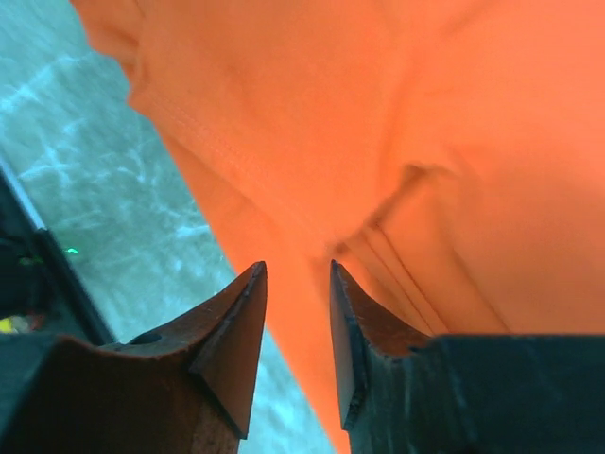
the orange cloth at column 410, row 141 side relative to gripper (left/right): Right.
the orange cloth along-axis distance ahead of gripper: 5.8 cm.
